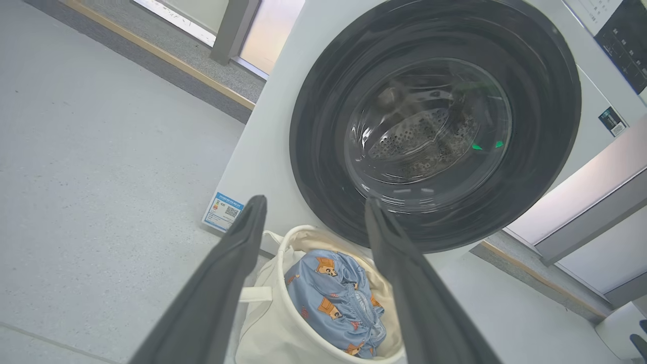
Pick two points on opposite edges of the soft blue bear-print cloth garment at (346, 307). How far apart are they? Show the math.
Real span ≈ 23.2 cm
Edge pixels: (302, 259), (379, 344)
Span in pixels = sqrt((379 - 302)^2 + (344 - 259)^2) = 115 px
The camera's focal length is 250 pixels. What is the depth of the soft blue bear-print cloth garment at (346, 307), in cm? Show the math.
Distance from the camera = focal length * real span / span in pixels = 250 * 23.2 / 115 = 50.4 cm
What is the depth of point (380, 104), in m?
0.47
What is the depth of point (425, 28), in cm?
35.7
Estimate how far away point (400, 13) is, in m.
0.34
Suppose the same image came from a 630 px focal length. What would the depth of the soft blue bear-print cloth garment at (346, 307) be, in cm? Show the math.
Distance from the camera = focal length * real span / span in pixels = 630 * 23.2 / 115 = 127.1 cm
